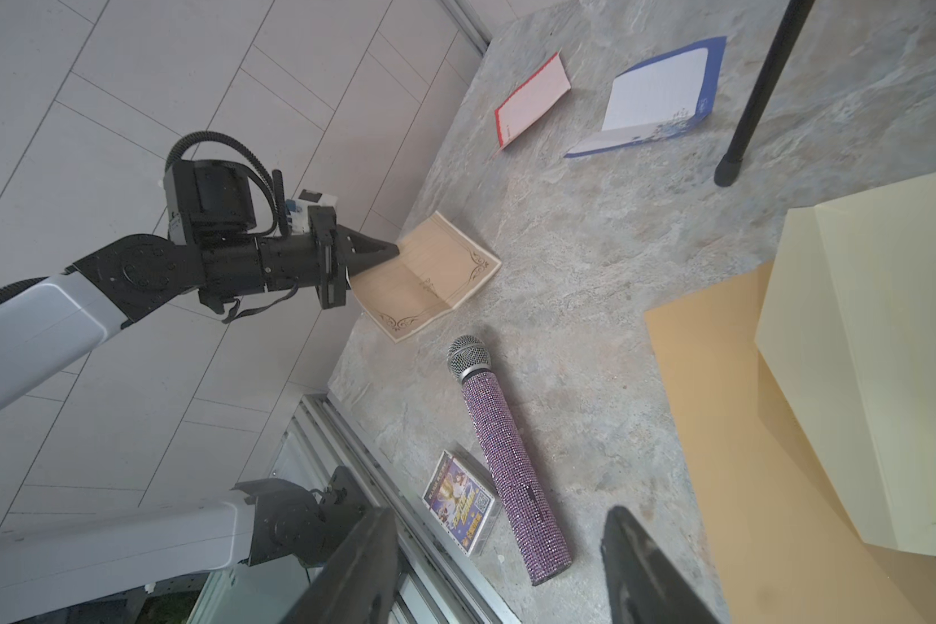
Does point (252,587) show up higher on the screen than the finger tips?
No.
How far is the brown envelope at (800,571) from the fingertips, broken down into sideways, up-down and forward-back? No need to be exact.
Right by 0.19 meters, down by 0.16 meters, forward by 0.08 meters.
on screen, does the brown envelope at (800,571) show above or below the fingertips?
Below.
